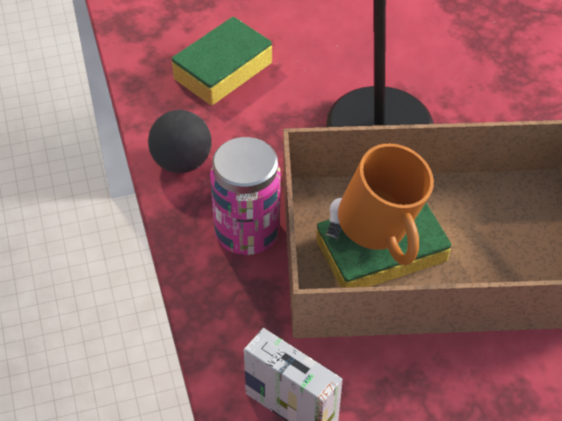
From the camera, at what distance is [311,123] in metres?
1.170

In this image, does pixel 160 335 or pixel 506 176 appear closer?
pixel 506 176

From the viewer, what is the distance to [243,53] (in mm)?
1189

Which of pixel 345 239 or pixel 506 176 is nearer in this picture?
pixel 345 239

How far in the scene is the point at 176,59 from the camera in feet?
3.883

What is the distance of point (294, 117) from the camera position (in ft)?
3.856

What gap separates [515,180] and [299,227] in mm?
239

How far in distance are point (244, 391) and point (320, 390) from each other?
0.111 metres

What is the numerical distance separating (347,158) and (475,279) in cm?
18.2

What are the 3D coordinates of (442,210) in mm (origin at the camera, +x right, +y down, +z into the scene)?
(166, 0, 1090)

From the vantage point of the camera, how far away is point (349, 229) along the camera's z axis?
3.258 ft

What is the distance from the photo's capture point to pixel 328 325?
38.67 inches

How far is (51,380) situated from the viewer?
1.649m

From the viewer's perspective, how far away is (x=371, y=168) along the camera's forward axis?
39.34 inches

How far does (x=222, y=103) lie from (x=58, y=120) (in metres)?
0.882

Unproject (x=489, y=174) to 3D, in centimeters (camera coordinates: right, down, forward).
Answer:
(22.1, -3.8, 112.0)

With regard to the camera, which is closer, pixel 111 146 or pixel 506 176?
pixel 506 176
